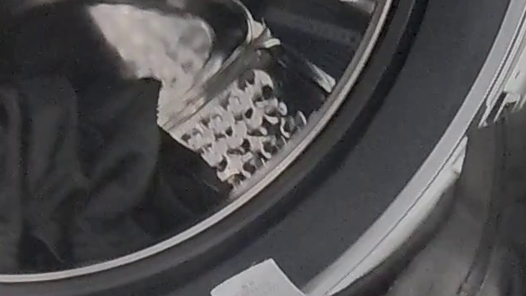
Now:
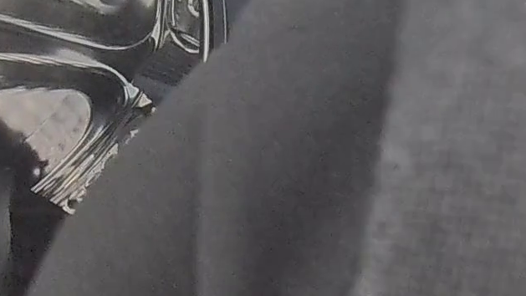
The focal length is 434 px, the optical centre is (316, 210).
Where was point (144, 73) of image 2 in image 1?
[283, 9]
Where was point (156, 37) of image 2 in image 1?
out of view
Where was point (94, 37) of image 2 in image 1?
out of view
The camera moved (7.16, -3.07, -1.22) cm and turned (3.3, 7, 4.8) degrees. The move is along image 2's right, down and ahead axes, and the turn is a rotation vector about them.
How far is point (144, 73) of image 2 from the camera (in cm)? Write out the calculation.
Match in image 1: (283, 9)
Lens distortion: too large to triangulate
Depth by eye ≈ 44.0 cm
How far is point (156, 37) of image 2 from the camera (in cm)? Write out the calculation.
Match in image 1: out of view, so can't triangulate
Depth by eye ≈ 44.8 cm
